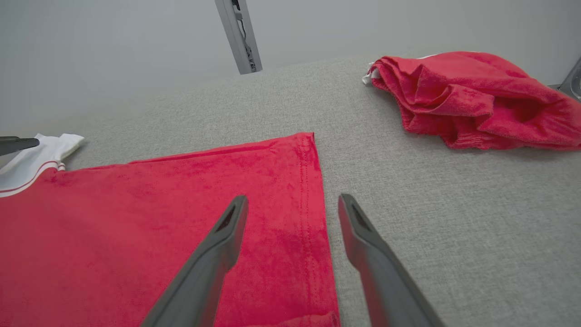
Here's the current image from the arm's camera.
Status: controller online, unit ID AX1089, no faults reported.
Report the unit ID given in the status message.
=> The unit ID is AX1089.
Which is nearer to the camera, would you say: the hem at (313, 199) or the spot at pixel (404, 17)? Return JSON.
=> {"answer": "hem at (313, 199)"}
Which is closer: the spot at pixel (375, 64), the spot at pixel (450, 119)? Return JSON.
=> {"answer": "spot at pixel (450, 119)"}
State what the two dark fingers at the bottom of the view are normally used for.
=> Gripping and picking up objects.
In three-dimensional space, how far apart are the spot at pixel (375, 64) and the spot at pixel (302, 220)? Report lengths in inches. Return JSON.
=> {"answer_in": 7.0}
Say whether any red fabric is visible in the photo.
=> Yes, there is.
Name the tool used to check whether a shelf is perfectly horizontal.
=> A spirit level.
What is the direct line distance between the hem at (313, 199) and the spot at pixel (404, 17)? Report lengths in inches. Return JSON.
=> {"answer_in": 23.2}
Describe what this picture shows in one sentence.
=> Two dark gripper fingers reach over a grey surface where a red cloth lies spread out, with another red fabric item bunched up at the upper right.
